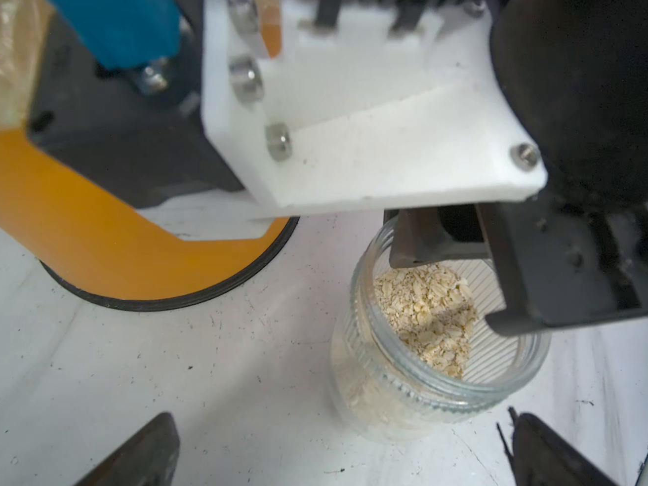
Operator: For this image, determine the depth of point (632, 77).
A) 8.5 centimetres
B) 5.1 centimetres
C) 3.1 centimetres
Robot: B)
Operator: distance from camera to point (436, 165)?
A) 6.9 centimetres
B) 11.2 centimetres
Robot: A)
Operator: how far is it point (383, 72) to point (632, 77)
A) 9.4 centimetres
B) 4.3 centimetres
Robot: B)
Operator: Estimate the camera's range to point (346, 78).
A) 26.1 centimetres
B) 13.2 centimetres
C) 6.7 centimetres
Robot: C)
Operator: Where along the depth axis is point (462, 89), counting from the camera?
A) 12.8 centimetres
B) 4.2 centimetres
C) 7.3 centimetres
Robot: C)
